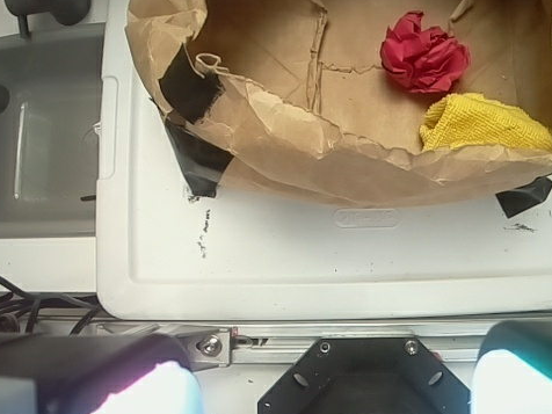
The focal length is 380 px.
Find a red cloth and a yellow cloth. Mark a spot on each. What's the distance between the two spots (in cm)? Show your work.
Red cloth: at (423, 60), depth ≈ 25.4 cm
Yellow cloth: at (459, 120), depth ≈ 23.6 cm
Gap across the image ≈ 4.8 cm
Depth gap = 25.4 - 23.6 = 1.8 cm
Distance = √(gap across the image² + depth gap²) = √(4.8² + 1.8²) = 5.1 cm
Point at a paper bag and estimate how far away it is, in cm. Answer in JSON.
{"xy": [256, 35], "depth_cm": 28.9}
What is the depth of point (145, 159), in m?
0.286
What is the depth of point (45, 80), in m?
0.330
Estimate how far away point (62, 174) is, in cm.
33.5
